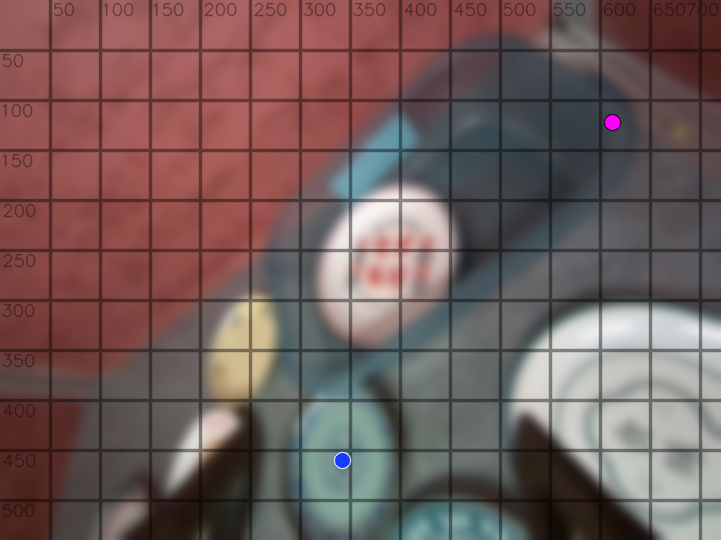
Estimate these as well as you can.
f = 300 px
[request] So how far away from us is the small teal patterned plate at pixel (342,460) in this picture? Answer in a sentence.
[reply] The depth at the small teal patterned plate at pixel (342,460) is 318 millimeters.
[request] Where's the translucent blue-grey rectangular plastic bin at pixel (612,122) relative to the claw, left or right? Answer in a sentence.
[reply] To bring the tool in line with the translucent blue-grey rectangular plastic bin at pixel (612,122), nudge it right.
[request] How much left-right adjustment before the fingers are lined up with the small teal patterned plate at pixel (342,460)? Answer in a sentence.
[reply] The lateral offset of the small teal patterned plate at pixel (342,460) from the gripper fingertips is 40 millimeters to the left.
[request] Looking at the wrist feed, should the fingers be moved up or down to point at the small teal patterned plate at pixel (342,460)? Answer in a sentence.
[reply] Pointing the TCP at the small teal patterned plate at pixel (342,460) means moving it in the image down.
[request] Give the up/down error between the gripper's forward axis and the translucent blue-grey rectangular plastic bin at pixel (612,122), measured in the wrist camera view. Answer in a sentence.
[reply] The up/down offset of the translucent blue-grey rectangular plastic bin at pixel (612,122) from the tool axis, in the tool frame, is 74 millimeters up.
